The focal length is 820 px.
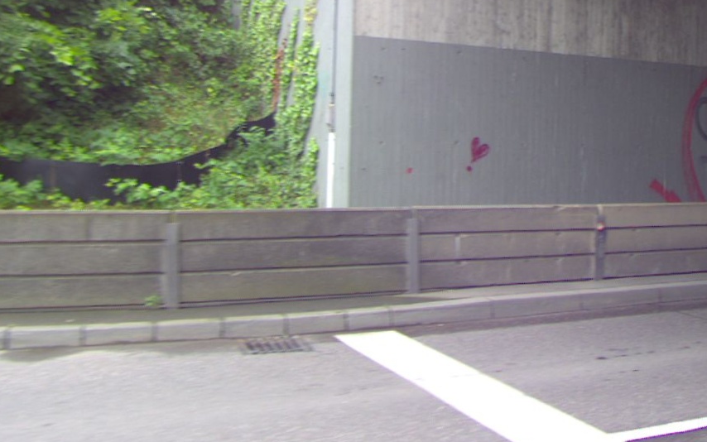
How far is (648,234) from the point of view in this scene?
8558 millimetres

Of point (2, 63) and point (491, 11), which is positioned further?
point (2, 63)

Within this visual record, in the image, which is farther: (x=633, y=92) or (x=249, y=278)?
(x=633, y=92)

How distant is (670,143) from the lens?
459 inches

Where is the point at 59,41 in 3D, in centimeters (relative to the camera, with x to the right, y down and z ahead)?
(-365, -217, 1053)

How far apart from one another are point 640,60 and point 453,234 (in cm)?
534

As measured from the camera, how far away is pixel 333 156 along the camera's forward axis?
32.6ft

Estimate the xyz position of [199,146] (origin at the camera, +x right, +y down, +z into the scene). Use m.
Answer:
(-2.06, -0.98, 11.27)

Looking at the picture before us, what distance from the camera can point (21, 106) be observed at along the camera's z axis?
11.6 meters

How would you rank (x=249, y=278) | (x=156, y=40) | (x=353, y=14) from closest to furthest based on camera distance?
1. (x=249, y=278)
2. (x=353, y=14)
3. (x=156, y=40)

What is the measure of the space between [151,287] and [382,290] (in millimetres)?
1947

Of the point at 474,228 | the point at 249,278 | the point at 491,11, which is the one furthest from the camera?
the point at 491,11

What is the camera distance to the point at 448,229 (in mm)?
7707

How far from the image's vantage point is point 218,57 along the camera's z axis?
13769 mm

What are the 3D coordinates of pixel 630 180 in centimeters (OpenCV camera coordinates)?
(400, -56, 1141)

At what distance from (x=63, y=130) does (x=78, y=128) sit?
386 millimetres

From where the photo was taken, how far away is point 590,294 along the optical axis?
788 cm

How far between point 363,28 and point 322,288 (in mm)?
3627

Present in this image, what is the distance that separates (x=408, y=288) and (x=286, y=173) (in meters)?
4.35

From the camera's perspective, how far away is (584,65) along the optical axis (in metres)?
11.0

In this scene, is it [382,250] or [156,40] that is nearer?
[382,250]

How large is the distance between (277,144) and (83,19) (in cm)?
373

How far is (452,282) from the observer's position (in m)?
7.65
